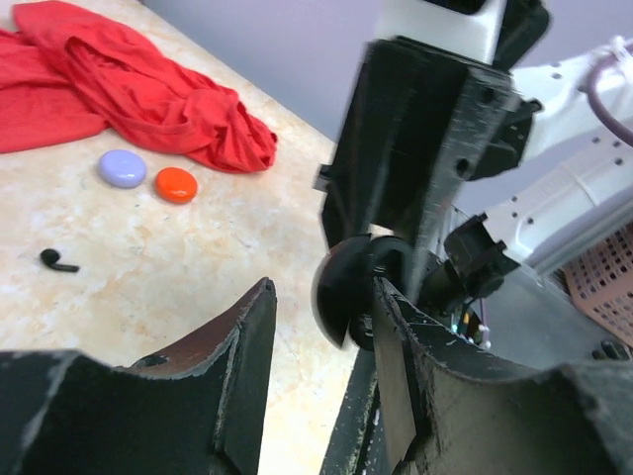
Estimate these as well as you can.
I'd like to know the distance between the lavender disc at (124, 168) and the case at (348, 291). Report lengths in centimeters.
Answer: 37.2 cm
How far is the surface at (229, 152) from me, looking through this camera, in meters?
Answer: 0.523 m
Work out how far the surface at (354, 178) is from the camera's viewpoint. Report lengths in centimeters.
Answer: 17.8 cm
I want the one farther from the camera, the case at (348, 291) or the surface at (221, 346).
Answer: the case at (348, 291)
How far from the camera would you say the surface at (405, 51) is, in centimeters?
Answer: 16.8 cm
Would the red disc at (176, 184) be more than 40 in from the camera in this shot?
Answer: no
